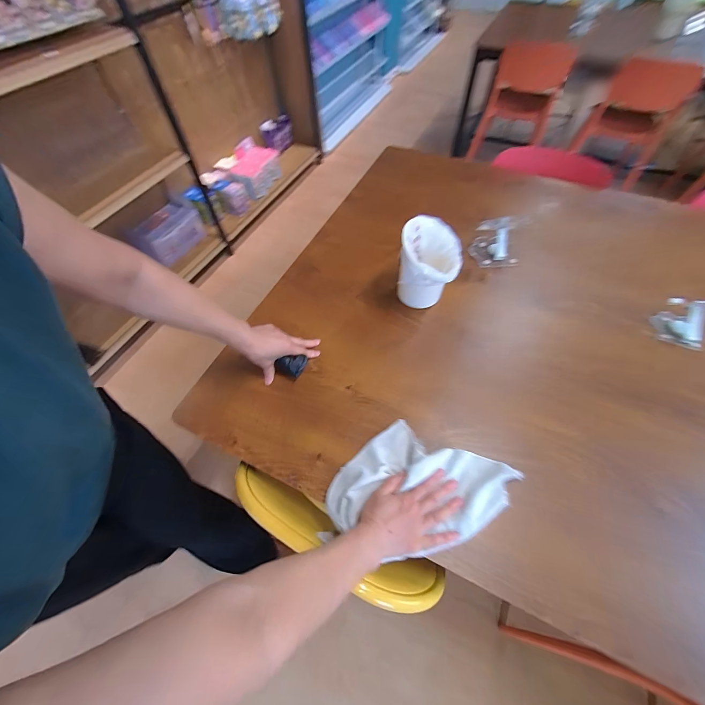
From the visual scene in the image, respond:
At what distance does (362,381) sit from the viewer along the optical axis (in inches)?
25.16

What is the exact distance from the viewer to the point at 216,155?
75.86 inches

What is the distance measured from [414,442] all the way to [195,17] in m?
2.094

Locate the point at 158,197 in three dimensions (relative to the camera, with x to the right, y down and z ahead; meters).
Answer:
(-1.101, -0.879, 1.704)

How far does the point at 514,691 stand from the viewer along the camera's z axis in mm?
941

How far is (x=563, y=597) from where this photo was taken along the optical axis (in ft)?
1.466

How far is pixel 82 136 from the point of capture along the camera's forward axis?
1430 millimetres

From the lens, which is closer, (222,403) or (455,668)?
(222,403)

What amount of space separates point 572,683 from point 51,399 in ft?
4.894

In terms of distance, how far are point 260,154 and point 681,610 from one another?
2.629 m

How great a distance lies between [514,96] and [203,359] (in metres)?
2.626

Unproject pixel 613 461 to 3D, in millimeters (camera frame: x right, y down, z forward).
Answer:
(472, 198, 545)

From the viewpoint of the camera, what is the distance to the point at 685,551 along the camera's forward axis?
0.469 m

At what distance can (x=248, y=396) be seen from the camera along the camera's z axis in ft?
2.054

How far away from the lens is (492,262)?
82.4 centimetres

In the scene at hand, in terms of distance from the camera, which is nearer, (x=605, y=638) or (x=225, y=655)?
(x=225, y=655)

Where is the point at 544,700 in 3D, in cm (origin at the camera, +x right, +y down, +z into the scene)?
(58.7, 106.4, 91.9)

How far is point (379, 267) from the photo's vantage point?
832mm

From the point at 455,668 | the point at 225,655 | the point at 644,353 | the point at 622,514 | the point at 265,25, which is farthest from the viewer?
the point at 265,25

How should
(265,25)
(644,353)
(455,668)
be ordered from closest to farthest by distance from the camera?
(644,353) → (455,668) → (265,25)

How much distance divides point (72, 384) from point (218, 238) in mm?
1842

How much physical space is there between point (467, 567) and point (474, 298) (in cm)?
56.1

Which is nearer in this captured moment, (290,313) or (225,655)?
(225,655)
